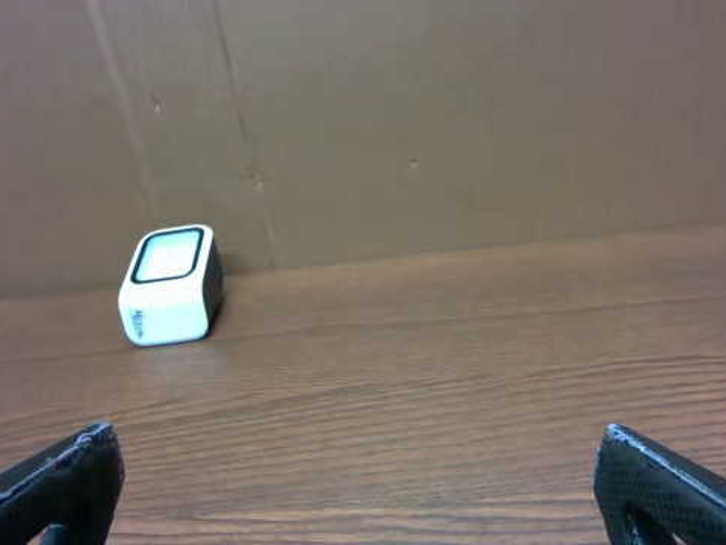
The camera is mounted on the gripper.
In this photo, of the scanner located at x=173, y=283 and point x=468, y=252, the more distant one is point x=468, y=252.
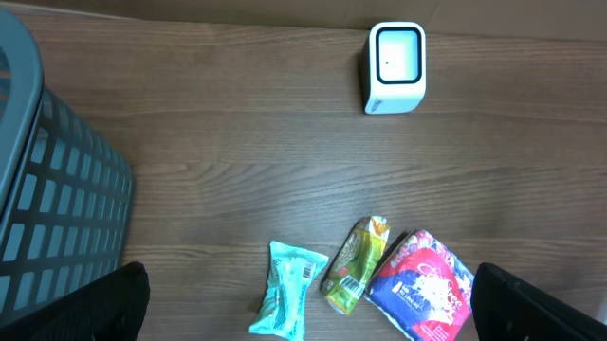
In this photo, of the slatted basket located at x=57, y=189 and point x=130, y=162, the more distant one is point x=130, y=162.
